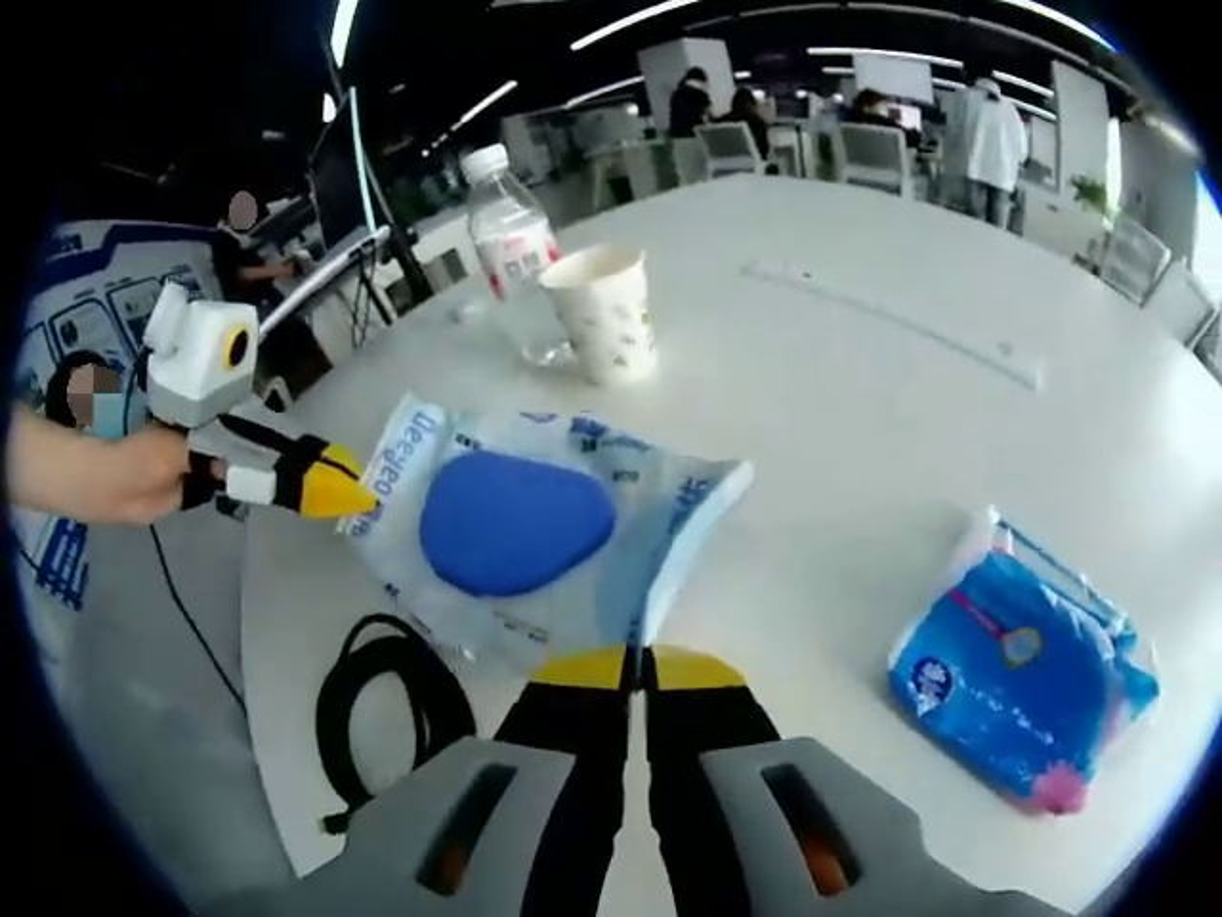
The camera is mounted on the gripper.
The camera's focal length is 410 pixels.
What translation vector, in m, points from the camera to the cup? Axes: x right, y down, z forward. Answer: (-0.020, -0.100, 0.210)
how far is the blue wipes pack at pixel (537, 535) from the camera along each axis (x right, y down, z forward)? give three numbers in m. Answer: (-0.043, 0.031, 0.176)
